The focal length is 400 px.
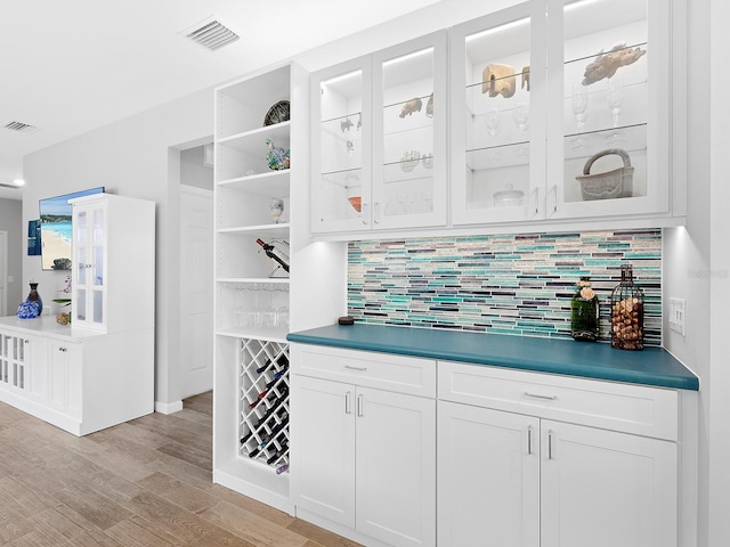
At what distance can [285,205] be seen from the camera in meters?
2.71

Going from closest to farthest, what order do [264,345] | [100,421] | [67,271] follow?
[264,345] < [100,421] < [67,271]

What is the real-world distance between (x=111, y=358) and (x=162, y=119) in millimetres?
2085

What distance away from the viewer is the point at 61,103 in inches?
138

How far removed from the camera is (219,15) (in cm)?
231

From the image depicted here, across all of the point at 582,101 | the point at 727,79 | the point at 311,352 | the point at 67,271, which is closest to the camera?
the point at 727,79

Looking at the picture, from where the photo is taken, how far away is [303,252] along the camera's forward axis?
2180 mm

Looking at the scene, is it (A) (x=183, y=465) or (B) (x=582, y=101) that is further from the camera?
(A) (x=183, y=465)

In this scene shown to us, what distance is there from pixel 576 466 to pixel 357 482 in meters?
0.93

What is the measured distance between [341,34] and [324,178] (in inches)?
41.1

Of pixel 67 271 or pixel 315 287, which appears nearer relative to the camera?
pixel 315 287

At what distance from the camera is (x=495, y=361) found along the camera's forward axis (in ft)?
4.94

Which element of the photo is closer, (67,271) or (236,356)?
(236,356)

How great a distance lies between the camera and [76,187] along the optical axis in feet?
13.9

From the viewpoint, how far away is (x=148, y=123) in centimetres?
360

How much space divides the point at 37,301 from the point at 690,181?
5.40 meters

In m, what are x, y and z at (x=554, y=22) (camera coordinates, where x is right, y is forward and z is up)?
(0.76, 1.59, 1.00)

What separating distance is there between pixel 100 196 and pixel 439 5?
2.87 m

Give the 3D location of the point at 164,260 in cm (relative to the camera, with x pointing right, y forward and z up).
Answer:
(-177, 351, 12)

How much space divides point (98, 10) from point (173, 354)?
8.47 feet

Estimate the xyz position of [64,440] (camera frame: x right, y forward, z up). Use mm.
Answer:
(-2255, 2982, -1254)

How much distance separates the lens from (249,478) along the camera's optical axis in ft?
7.59

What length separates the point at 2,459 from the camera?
2664 millimetres
